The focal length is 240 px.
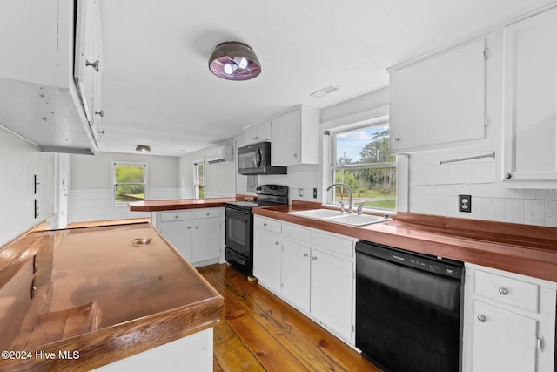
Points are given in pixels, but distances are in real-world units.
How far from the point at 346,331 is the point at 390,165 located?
4.92 feet

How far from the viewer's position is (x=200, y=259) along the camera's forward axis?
11.8 ft

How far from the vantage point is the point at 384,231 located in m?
1.64

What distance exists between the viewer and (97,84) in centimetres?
128

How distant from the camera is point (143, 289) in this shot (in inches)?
28.1

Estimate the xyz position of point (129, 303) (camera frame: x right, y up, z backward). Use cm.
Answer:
(-38, -30, -62)

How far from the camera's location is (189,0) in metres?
1.25

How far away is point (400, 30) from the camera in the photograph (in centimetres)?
148

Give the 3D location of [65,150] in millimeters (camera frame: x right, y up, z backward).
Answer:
(-1502, 252, -1716)

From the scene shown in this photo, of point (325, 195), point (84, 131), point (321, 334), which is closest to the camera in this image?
point (84, 131)

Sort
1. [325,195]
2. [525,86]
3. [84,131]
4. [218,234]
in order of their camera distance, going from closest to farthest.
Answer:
[84,131]
[525,86]
[325,195]
[218,234]

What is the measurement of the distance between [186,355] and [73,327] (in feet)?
0.83

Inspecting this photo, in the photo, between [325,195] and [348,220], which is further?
[325,195]

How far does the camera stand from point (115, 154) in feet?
24.5

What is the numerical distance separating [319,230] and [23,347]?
1.85 metres

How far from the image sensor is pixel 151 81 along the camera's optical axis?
2248 mm

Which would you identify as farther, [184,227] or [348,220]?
[184,227]

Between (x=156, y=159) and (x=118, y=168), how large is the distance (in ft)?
3.62

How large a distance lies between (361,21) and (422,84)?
0.68 meters

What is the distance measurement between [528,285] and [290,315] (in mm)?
1788

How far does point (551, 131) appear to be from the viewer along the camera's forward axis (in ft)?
4.00

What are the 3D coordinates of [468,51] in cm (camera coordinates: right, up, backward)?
(119, 84, -152)
